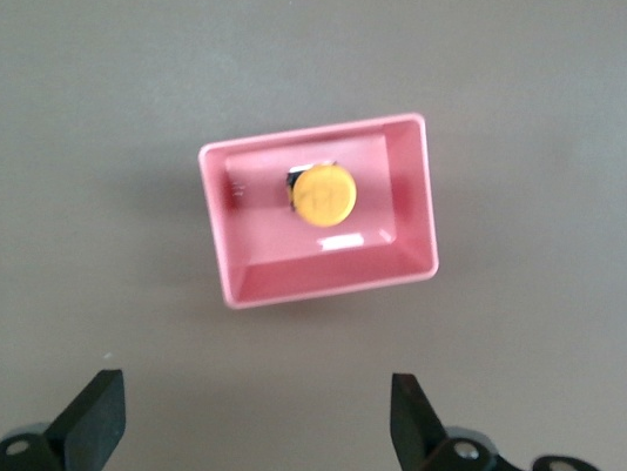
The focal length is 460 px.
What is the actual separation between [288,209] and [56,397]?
9.95 inches

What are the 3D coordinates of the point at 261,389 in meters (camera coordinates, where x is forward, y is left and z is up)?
(0.393, 0.045, -0.132)

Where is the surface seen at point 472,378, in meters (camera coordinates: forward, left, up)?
(0.410, -0.139, -0.126)

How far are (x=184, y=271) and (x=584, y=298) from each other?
0.342m

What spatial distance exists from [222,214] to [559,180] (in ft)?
0.905

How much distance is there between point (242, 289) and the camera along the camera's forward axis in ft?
1.063

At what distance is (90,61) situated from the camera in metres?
0.325

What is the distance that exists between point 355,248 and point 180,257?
142 mm

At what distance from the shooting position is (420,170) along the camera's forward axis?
11.87 inches

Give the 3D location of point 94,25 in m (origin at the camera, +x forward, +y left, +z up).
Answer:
(0.320, 0.162, 0.155)

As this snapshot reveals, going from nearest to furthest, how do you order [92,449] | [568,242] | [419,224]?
1. [92,449]
2. [419,224]
3. [568,242]

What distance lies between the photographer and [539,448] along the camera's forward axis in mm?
431

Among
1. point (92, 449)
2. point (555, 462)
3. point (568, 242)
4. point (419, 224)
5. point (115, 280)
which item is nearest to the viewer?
point (555, 462)

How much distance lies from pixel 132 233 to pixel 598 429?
45.0cm

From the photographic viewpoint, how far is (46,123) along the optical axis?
0.331m

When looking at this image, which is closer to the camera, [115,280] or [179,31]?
[179,31]

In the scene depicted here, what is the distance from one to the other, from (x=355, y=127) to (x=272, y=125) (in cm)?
8.4

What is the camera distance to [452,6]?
343 millimetres

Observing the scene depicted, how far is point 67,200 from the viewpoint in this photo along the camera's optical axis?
13.54 inches

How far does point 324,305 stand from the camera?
38.3 centimetres

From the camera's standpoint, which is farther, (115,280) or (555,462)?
(115,280)

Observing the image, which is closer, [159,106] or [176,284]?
[159,106]

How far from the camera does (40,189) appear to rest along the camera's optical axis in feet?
1.116
